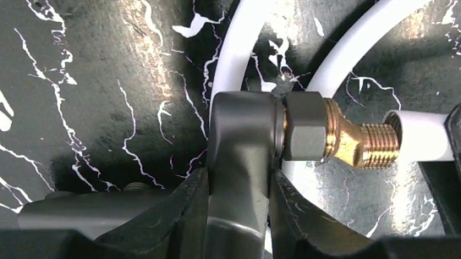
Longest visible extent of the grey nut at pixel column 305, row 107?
2.7 centimetres
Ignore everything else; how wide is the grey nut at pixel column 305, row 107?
1.5 centimetres
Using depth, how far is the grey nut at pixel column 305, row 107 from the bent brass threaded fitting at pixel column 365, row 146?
3.0 centimetres
